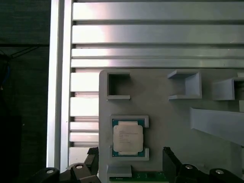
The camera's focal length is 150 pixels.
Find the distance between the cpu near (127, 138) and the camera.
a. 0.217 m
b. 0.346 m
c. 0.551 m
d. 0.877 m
a
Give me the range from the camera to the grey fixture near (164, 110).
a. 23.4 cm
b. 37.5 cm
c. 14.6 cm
a
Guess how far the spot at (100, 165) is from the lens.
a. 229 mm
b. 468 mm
a
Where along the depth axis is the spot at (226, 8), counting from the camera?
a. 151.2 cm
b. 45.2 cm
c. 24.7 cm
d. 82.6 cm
c
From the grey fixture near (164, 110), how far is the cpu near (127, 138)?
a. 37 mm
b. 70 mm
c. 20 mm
b
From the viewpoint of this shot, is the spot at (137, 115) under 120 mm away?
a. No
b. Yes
a
